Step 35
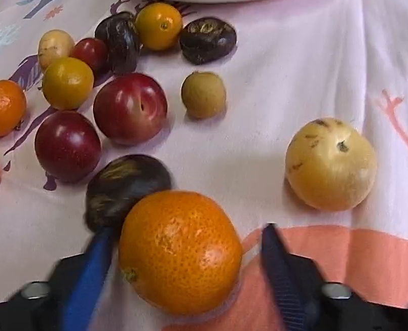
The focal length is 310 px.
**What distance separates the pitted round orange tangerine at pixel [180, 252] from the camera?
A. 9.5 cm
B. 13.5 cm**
A.

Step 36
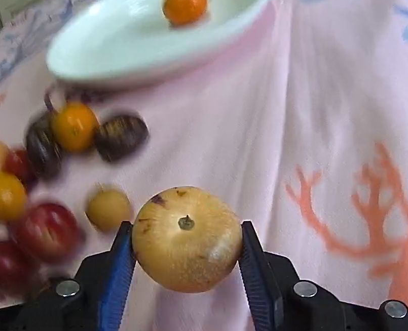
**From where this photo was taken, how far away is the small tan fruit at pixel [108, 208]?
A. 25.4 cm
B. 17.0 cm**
B.

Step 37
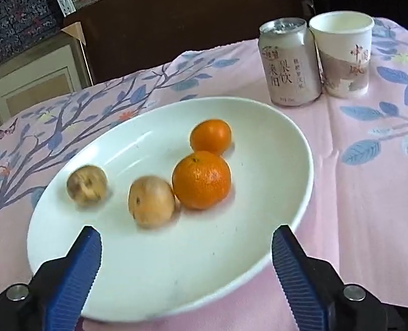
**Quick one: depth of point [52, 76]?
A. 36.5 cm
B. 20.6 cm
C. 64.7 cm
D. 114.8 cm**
D.

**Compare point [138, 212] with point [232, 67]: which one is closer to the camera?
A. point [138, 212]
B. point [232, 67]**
A.

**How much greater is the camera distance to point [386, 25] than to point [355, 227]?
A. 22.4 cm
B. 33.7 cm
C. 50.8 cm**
A.

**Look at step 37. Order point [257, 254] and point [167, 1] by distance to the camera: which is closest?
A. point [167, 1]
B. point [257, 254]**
B.

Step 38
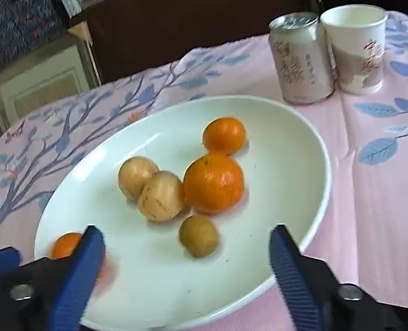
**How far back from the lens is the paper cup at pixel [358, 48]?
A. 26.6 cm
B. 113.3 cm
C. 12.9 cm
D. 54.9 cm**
A.

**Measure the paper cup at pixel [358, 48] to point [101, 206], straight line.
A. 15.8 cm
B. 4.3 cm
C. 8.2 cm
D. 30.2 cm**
D.

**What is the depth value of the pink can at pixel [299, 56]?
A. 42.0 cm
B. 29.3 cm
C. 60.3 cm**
B.

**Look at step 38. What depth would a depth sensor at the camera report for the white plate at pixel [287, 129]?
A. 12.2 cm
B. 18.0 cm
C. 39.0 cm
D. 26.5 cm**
D.

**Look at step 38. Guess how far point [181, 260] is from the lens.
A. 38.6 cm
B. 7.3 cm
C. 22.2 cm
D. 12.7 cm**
C.

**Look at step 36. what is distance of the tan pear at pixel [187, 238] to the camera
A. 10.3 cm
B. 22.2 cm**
A.

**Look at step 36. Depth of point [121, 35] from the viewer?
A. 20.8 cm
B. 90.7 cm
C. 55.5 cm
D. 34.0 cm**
D.

